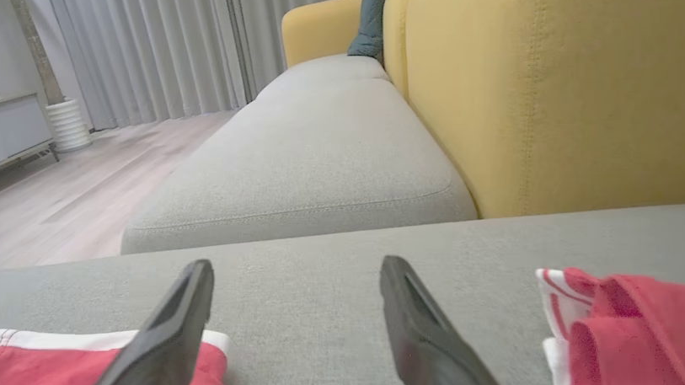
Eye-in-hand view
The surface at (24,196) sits 83 inches from the camera.
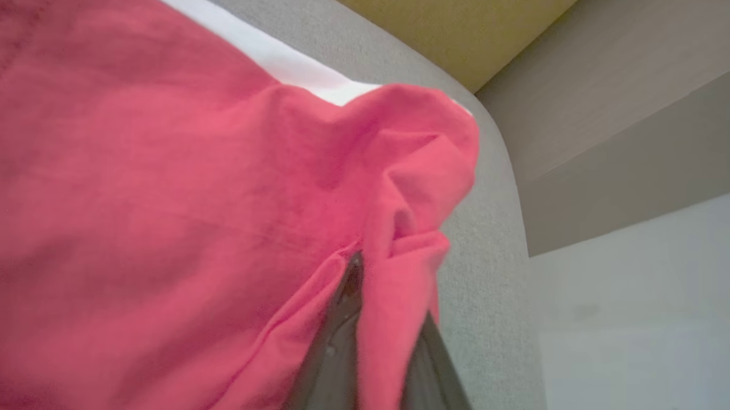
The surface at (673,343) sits 15 inches from the camera.
